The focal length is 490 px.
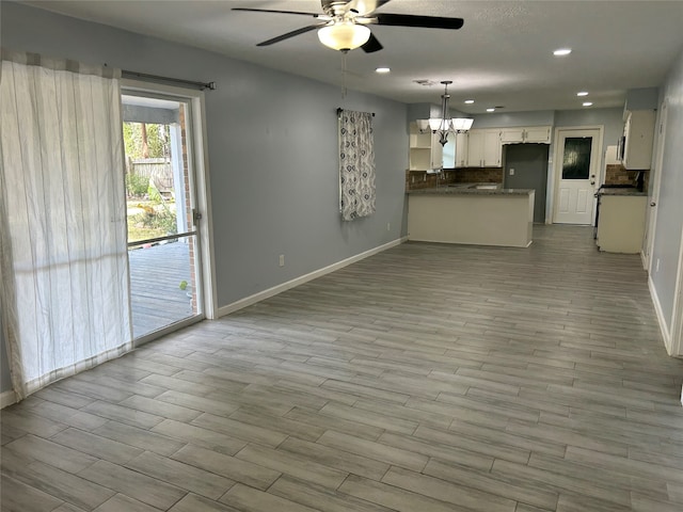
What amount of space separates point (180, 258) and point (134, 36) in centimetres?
184

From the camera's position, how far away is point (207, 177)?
437cm

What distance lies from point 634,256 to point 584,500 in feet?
20.3

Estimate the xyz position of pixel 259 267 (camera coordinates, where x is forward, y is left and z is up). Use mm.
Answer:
(5176, 869, -119)

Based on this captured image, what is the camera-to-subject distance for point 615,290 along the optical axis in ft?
17.6

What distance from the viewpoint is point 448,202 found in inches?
335

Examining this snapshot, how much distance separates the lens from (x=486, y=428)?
2.66 metres

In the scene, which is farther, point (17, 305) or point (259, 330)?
point (259, 330)

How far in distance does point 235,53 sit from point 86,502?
3.69 m

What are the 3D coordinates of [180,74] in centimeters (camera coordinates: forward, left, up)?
(403, 133, 151)

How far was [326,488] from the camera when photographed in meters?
2.19

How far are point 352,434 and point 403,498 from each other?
56 cm

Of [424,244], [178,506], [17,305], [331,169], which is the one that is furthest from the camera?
[424,244]

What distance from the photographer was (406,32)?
3643 millimetres

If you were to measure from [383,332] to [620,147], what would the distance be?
6.67 metres

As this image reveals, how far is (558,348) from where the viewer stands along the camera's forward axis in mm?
3766

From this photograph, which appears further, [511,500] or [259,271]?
[259,271]

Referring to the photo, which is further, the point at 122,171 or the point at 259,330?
the point at 259,330

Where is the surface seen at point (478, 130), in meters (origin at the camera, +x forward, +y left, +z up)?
(10.78, -3.04, 2.78)

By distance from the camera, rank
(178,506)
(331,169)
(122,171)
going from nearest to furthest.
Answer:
1. (178,506)
2. (122,171)
3. (331,169)

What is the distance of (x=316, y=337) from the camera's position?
406cm

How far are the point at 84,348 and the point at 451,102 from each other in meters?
7.05

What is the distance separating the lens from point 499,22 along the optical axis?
3416mm
